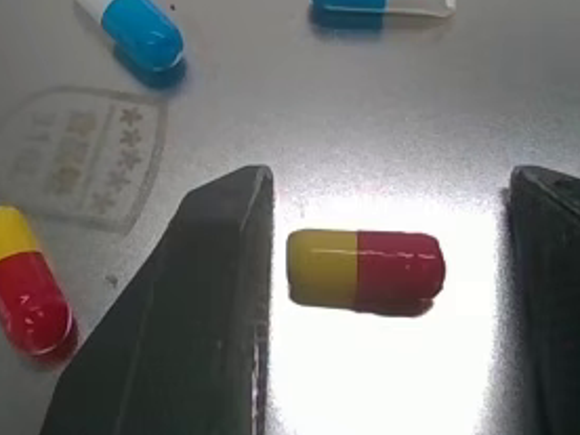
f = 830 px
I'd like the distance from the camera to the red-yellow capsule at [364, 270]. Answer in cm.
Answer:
9.9 cm, roughly.
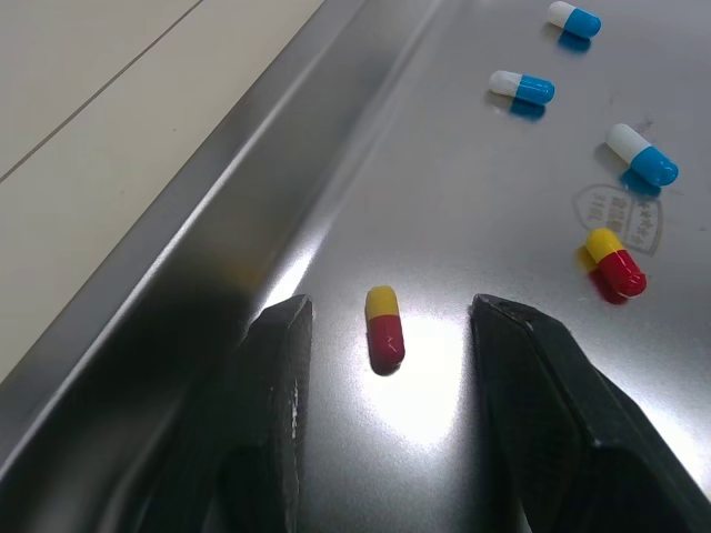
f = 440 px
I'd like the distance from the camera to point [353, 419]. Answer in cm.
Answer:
9.1 cm, roughly.
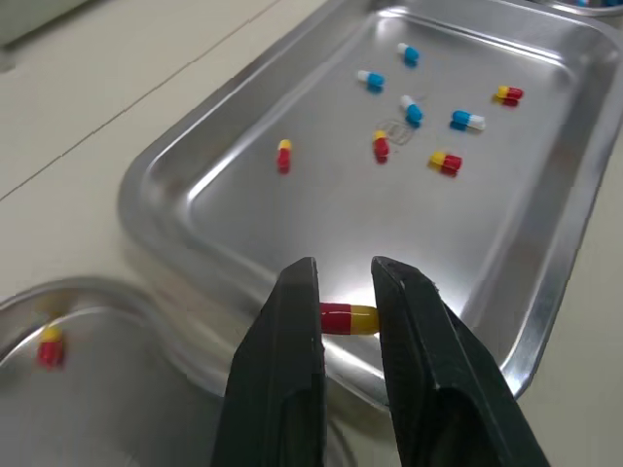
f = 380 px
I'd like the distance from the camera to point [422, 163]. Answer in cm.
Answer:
22.9 cm, roughly.
